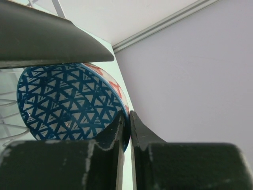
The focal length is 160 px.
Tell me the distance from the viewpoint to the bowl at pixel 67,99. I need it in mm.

180 mm

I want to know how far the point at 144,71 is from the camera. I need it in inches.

26.1 in

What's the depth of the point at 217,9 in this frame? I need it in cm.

55.7 cm

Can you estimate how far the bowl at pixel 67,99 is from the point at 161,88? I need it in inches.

20.0 in

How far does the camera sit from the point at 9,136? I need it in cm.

20.6 cm

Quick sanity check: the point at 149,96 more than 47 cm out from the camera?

yes

